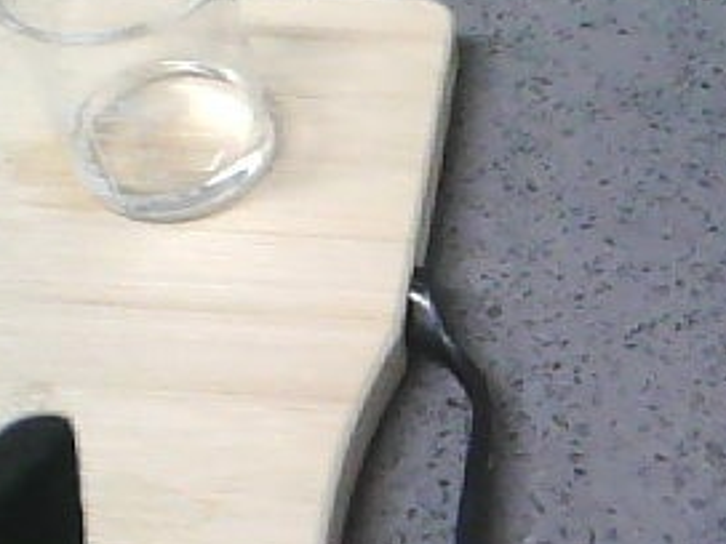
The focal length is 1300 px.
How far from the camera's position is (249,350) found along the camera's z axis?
269 millimetres

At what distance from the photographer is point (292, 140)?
0.302 meters

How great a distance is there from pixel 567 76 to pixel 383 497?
12.2cm

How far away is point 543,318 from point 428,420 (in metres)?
0.035

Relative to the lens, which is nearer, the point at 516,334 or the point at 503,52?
the point at 516,334

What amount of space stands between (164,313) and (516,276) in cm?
7.6

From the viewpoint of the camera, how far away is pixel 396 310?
0.887 feet

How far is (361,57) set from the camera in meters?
0.314

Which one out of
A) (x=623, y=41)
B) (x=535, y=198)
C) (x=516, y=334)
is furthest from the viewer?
(x=623, y=41)

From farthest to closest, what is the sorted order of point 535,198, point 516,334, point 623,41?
point 623,41
point 535,198
point 516,334

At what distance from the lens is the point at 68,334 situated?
10.90 inches

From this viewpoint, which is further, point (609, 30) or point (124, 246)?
point (609, 30)

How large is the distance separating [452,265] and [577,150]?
0.148 feet

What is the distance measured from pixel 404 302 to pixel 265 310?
2.8 cm

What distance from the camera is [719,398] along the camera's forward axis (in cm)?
26.9

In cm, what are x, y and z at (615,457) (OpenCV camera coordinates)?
(5.1, 3.8, 26.5)

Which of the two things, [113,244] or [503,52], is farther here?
[503,52]

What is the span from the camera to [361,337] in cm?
26.7

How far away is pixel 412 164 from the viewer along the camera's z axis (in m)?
0.293

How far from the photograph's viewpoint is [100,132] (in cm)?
27.8

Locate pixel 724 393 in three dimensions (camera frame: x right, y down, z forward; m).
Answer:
(0.075, 0.026, 0.270)

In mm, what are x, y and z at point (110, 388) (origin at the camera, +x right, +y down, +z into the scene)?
(-48, 22, 268)
